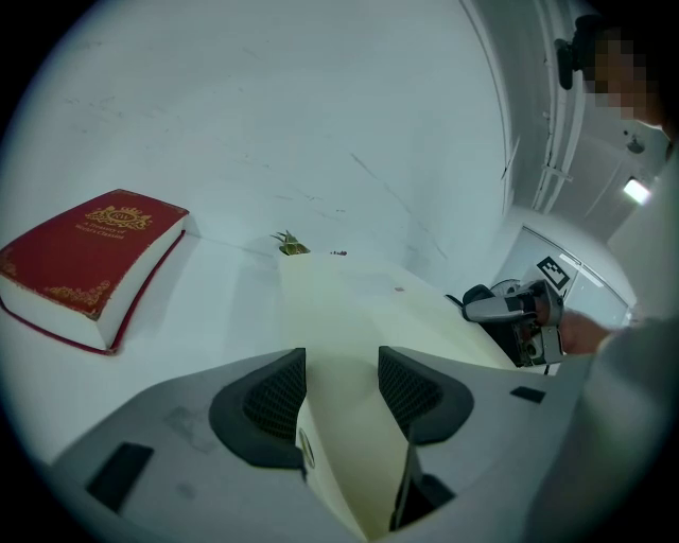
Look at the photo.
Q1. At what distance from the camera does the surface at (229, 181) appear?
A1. 24.1 centimetres from the camera.

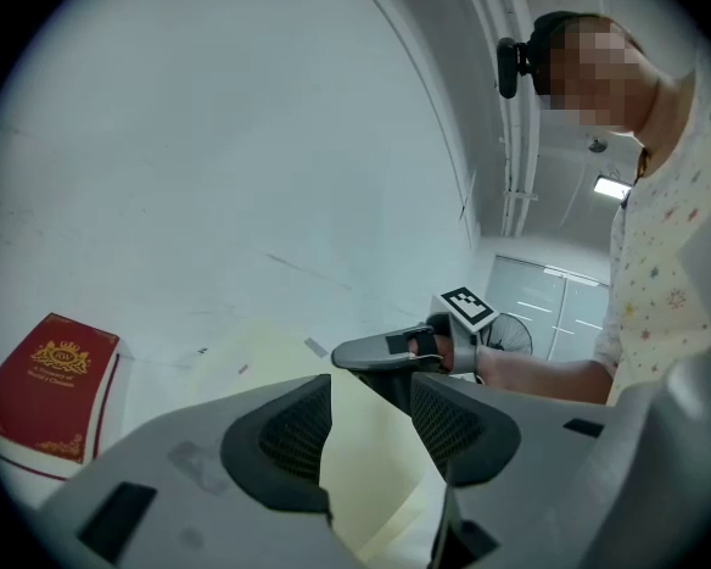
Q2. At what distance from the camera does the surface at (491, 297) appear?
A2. 193.0 centimetres from the camera.

